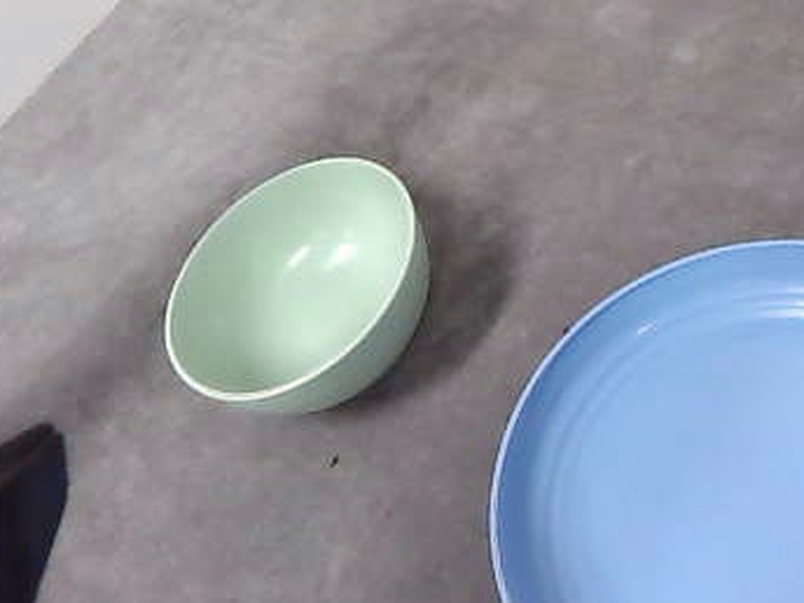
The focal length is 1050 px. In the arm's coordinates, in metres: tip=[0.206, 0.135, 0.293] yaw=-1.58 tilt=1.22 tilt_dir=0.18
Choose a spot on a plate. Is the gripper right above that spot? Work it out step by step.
Plate: pixel (786, 498)
Spot straight below the gripper: below the image
Error right in the image ~ 0.001 m
Error up in the image ~ 0.128 m
Image right, in the arm's axes = (cos(yaw), sin(yaw)) = (cos(-1.58), sin(-1.58)) = (-0.009, -1.000)
Image up, in the arm's axes = (-sin(yaw), cos(yaw)) = (1.000, -0.009)
Move = error right * image right + error up * image up = 0.001 * (-0.009, -1.000) + 0.128 * (1.000, -0.009) = (0.128, -0.002) m
Goal = tip + move = (0.206, 0.135) + (0.128, -0.002) = (0.334, 0.133) m
Distance to move = sqrt(0.128**2 + (-0.002)**2) = 0.128 m
Lined up (within 0.02 m)? 0.128 >= 0.02, so no
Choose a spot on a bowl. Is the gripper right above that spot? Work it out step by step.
Bowl: pixel (297, 283)
Spot straight below the gripper: below the image
Error right in the image ~ -0.218 m
Error up in the image ~ 0.307 m
Image right, in the arm's axes = (cos(yaw), sin(yaw)) = (cos(-1.58), sin(-1.58)) = (-0.009, -1.000)
Image up, in the arm's axes = (-sin(yaw), cos(yaw)) = (1.000, -0.009)
Move = error right * image right + error up * image up = -0.218 * (-0.009, -1.000) + 0.307 * (1.000, -0.009) = (0.309, 0.215) m
Goal = tip + move = (0.206, 0.135) + (0.309, 0.215) = (0.515, 0.350) m
Distance to move = sqrt(0.309**2 + 0.215**2) = 0.376 m
Lined up (within 0.02 m)? 0.376 >= 0.02, so no
